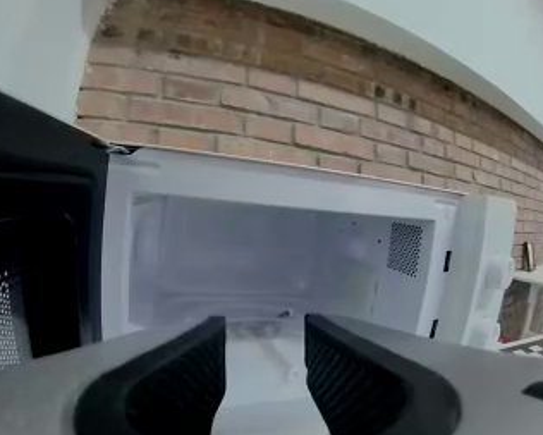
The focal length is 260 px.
Operator: Give the depth of point (258, 337) relative to the camera.
Robot: The depth of point (258, 337) is 33.1 centimeters.
Operator: how far away is point (502, 174) from the camera in this shot
Robot: The estimated depth of point (502, 174) from the camera is 90.4 centimeters.
Operator: I need to know which is nearer the camera, point (423, 152) or point (414, 349).
Robot: Of point (423, 152) and point (414, 349), nearest the camera position is point (414, 349).
Operator: What margin of depth does point (169, 128) have over point (213, 346)?
Robot: The depth gap between point (213, 346) and the farther point (169, 128) is 38.5 centimeters.
Operator: Where along the depth axis is point (468, 69), counting from the camera?
Robot: The range from the camera to point (468, 69) is 59.1 centimeters.
